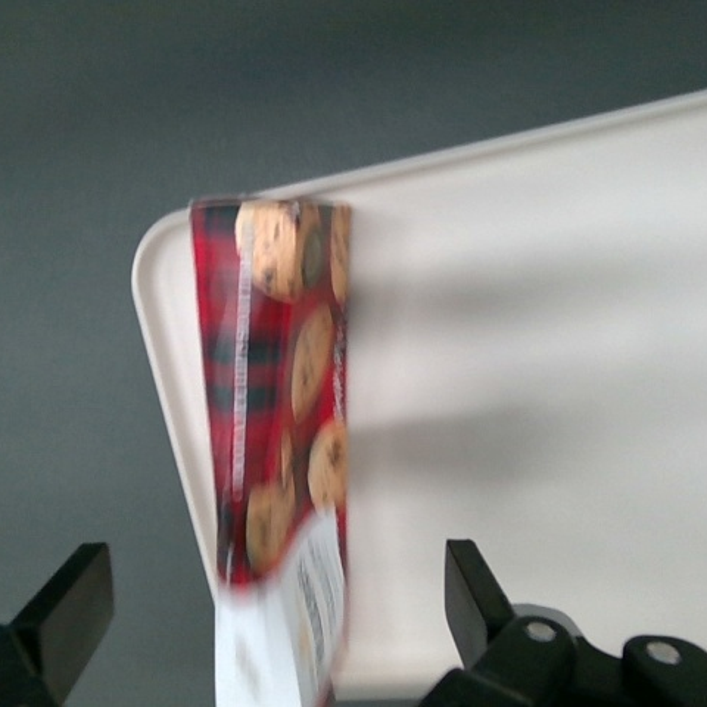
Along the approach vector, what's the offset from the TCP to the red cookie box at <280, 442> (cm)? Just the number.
2.2
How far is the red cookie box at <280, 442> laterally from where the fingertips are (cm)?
right by 0.1
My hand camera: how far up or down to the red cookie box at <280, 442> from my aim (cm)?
up by 2.3
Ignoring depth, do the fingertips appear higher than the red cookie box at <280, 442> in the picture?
no
